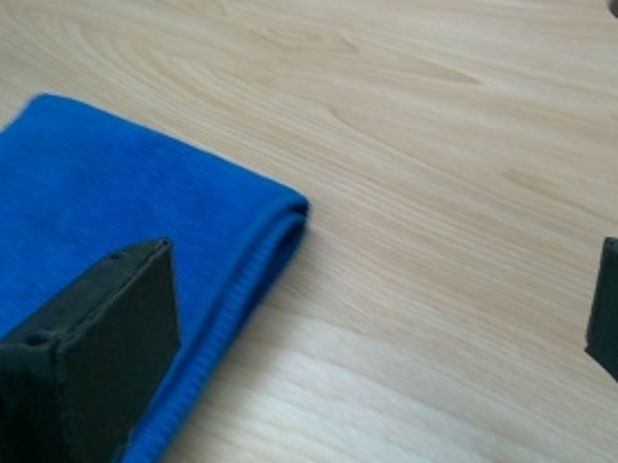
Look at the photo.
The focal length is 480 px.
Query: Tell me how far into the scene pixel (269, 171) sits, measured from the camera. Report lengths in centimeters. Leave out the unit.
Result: 22
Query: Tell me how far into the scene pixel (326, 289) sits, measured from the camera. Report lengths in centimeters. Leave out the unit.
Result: 18
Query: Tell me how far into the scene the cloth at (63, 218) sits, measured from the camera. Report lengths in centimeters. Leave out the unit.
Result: 19
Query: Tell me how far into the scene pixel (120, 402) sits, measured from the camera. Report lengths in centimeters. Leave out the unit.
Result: 7
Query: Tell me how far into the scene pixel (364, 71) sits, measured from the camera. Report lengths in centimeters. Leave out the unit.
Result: 25
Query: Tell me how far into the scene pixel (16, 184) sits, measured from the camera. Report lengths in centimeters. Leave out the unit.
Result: 21
